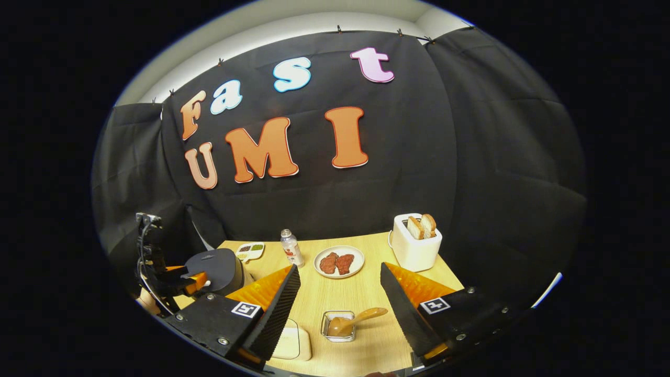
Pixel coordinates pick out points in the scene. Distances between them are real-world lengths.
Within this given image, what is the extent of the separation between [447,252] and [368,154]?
2.537ft

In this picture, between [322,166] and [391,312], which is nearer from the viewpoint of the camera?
[391,312]

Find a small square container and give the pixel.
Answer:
(338, 325)

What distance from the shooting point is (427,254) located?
418mm

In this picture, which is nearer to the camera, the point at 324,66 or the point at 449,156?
the point at 324,66

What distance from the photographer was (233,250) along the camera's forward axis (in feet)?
2.499

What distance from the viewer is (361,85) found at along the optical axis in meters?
0.607

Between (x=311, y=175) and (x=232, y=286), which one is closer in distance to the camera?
(x=232, y=286)

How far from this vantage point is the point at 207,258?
36.3 centimetres

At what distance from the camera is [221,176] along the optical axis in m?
0.754

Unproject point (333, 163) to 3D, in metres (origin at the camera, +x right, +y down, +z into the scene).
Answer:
(-0.017, -0.144, 0.725)

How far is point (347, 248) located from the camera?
663 mm

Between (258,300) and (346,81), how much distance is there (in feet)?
2.741

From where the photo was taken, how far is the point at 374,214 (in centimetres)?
80.1

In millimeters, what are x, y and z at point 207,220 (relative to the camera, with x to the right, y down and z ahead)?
(-954, 239, 943)

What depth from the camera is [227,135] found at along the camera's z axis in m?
0.664

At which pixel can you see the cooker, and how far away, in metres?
(217, 268), 0.321 metres

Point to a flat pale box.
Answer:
(290, 343)

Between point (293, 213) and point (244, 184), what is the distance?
307 mm

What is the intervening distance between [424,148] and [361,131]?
12.34 inches
